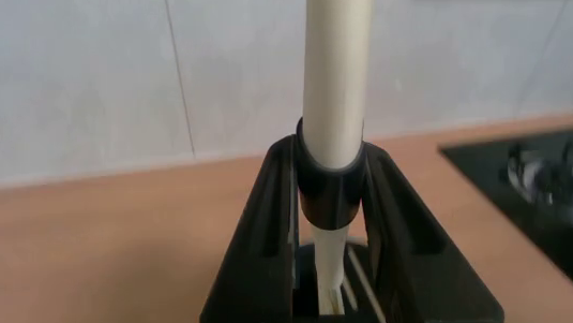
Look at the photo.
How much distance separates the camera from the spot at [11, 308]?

approx. 43.1 cm

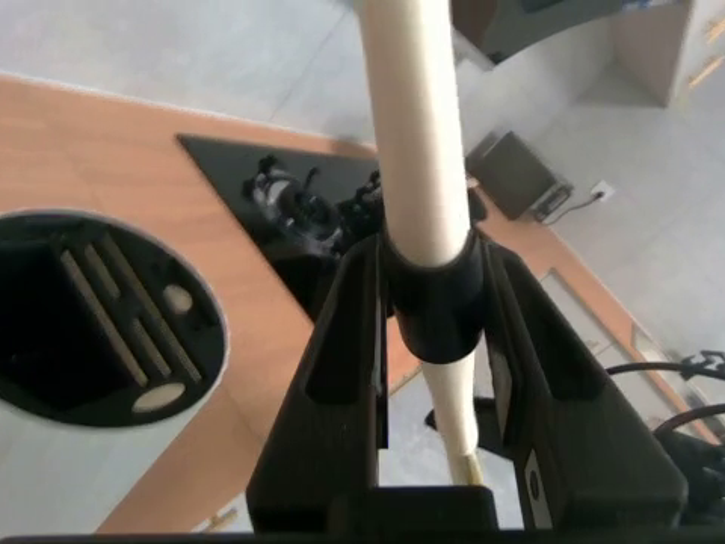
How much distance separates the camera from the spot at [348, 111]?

approx. 103.8 cm

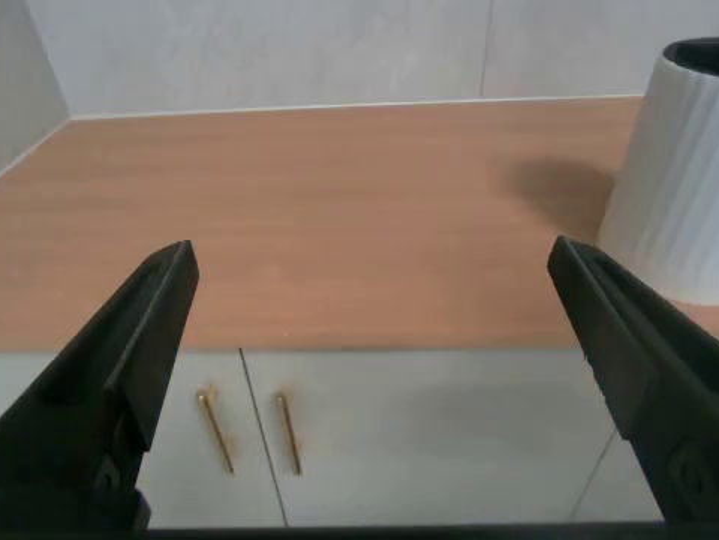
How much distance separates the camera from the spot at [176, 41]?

approx. 84.3 cm

